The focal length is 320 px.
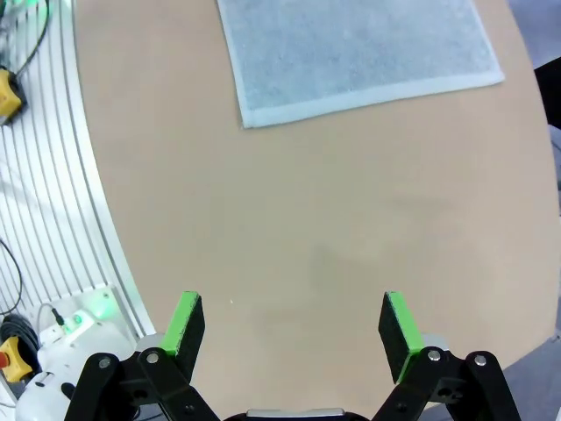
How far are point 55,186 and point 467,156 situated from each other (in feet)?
2.056

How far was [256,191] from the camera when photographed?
1.080ft

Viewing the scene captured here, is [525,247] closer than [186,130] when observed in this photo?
No

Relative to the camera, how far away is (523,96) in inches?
12.78

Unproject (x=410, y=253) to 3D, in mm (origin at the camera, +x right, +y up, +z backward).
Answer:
(149, -42, -346)

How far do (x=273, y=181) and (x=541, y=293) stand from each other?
1.468ft

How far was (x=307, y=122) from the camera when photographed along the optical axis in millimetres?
321

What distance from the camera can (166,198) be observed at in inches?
12.84

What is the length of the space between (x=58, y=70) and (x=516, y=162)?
0.740m

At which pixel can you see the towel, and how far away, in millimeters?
(354, 52), 311 millimeters

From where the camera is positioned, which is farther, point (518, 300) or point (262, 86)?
point (518, 300)

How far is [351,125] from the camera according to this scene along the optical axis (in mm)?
323

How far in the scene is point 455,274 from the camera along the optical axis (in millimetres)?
353

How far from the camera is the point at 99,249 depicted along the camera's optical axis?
18.48 inches

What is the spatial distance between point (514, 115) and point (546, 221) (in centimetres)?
16.5

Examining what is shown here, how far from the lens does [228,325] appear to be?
13.76 inches

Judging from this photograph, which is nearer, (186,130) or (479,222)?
(186,130)

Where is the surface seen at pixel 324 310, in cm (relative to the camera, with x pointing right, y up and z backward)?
(5.0, -10.6, -35.1)
